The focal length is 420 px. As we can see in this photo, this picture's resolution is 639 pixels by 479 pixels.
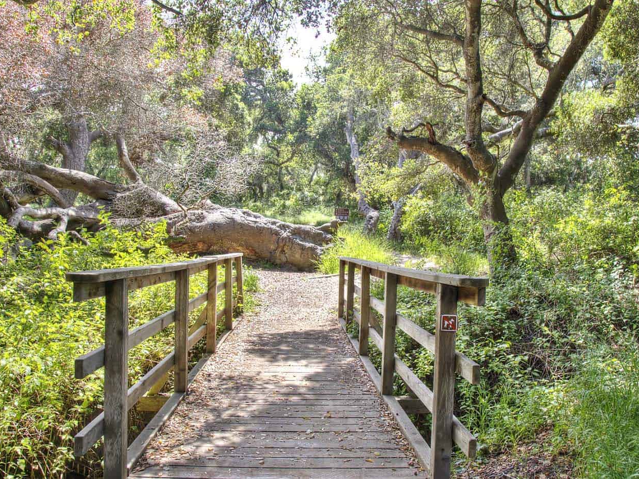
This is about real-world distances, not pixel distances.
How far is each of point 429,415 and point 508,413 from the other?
119 cm

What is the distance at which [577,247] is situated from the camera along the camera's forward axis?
23.0 ft

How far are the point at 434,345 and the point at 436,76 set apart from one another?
864cm

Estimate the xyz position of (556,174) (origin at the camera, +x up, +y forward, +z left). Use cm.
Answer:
(407, 2585, -1473)

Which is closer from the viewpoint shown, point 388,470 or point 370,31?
point 388,470

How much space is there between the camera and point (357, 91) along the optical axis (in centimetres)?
1935

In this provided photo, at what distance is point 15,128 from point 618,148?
45.8 feet

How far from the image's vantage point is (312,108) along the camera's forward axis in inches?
1054

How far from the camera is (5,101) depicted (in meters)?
8.82

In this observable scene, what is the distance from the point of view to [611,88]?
1217cm

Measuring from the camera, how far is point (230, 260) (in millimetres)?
6474

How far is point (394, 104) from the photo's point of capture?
15.0 metres

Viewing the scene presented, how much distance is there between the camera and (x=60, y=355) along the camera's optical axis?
142 inches

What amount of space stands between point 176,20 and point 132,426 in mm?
8742

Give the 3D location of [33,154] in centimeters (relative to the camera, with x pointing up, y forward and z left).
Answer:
(310, 1555, 1036)

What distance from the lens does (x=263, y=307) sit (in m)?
8.60

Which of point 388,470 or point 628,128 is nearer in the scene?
point 388,470

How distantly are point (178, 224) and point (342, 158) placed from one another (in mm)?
14648

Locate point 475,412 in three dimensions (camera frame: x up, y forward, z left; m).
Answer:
(-1.75, 4.22, -1.57)

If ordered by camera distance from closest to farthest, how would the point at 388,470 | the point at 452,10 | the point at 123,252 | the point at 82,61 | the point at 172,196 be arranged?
the point at 388,470, the point at 123,252, the point at 452,10, the point at 82,61, the point at 172,196

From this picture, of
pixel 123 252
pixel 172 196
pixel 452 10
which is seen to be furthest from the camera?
pixel 172 196

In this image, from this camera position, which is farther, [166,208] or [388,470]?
[166,208]

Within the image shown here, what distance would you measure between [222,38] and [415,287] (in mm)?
7839
